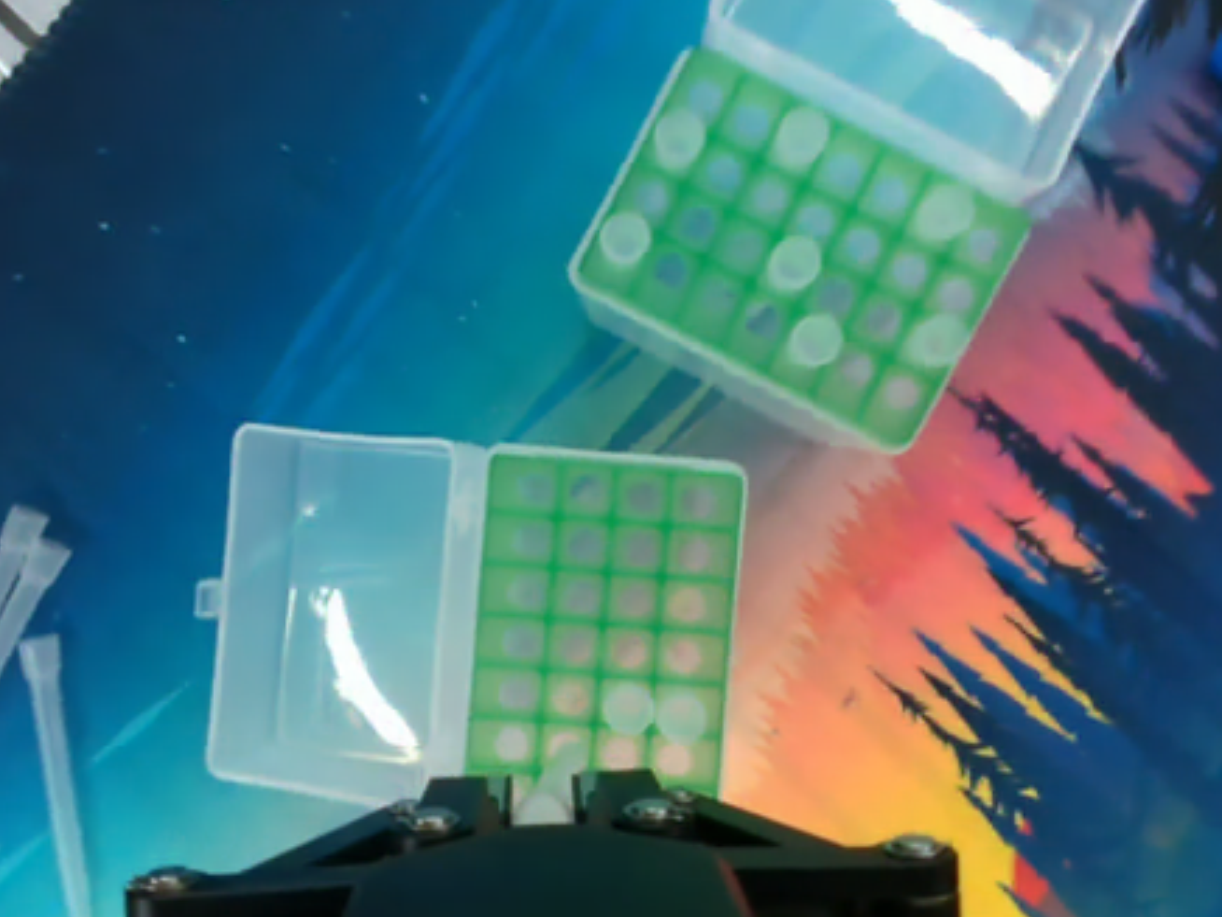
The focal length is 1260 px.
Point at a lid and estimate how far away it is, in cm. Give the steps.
Position in the image: (340, 598)
Edge pixels: (321, 794), (349, 436)
Size in the image = √((349 − 321)² + (794 − 436)²) = 359 px
True size ≈ 15.5 cm
Distance = focal length × true size ÷ size in the image = 1260 × 15.5 ÷ 359 = 54.4 cm
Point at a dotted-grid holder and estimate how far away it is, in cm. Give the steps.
Position in the image: (808, 256)
Edge pixels: (628, 163), (969, 340)
Size in the image = √((969 − 628)² + (340 − 163)²) = 384 px
True size ≈ 12.1 cm
Distance = focal length × true size ÷ size in the image = 1260 × 12.1 ÷ 384 = 39.7 cm
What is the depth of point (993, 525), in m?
0.54
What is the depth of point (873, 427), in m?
0.41
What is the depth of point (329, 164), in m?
0.55
